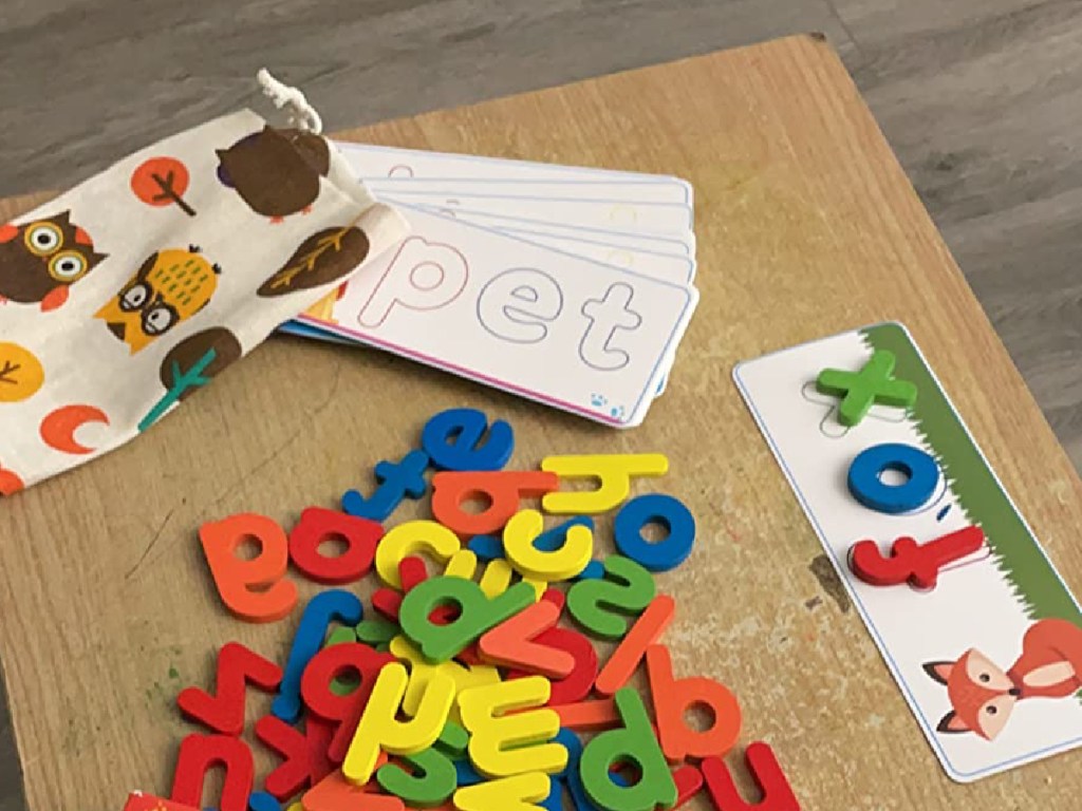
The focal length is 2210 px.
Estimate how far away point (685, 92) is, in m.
0.978
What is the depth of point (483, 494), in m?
0.857
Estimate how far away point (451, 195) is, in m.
0.935
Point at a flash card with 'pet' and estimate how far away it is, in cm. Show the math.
Position in the image: (516, 317)
Edges: (348, 284), (672, 350)
Size in the image = sqrt((672 - 348)^2 + (350 - 284)^2) = 331 px
Real size: about 13.4 cm
Depth = focal length * real size / size in the image = 2210 * 13.4 / 331 = 89.5 cm
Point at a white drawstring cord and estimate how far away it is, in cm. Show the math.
Position in the image: (292, 101)
Edges: (258, 73), (321, 132)
Size in the image = sqrt((321 - 258)^2 + (132 - 73)^2) = 86 px
Real size: about 3.7 cm
Depth = focal length * real size / size in the image = 2210 * 3.7 / 86 = 95.1 cm
